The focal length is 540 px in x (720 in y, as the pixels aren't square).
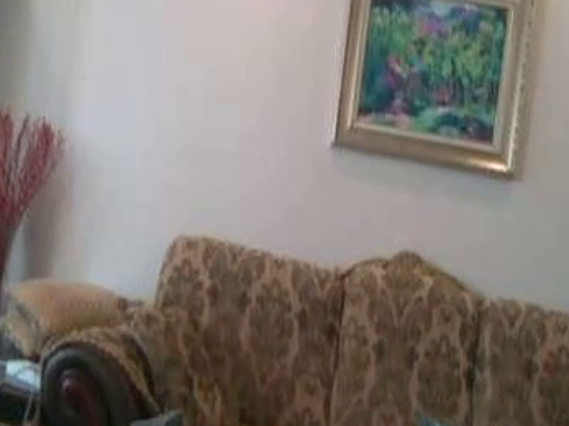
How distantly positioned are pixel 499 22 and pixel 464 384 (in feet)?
3.940

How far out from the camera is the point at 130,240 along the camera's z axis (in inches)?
97.14

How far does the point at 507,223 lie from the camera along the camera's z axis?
2326 millimetres

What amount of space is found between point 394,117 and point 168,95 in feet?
3.433

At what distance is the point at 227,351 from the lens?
2027 millimetres

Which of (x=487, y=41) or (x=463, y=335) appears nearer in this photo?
(x=463, y=335)

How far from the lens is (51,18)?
8.508ft

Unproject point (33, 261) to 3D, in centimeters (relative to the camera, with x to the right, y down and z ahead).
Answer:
(-119.9, 17.4, 250.2)

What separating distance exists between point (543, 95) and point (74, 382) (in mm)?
2076

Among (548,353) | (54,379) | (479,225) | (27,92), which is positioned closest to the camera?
(54,379)

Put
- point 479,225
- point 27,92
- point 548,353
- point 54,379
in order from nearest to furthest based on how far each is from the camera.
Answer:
point 54,379
point 548,353
point 479,225
point 27,92

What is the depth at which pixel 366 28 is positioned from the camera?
2.428 m

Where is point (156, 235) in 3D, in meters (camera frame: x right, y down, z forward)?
(-0.595, 0.079, 2.458)

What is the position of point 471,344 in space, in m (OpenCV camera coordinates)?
(0.715, 0.380, 2.023)

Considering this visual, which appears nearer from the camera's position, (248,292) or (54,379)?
(54,379)

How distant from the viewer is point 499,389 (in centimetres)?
194.8

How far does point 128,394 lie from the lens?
4.963 ft

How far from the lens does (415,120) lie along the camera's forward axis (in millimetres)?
2396

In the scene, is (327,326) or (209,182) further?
(209,182)

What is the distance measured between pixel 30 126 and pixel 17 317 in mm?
824

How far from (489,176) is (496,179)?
1.18 inches

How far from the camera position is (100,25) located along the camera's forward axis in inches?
101.05

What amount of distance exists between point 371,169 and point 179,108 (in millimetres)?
912
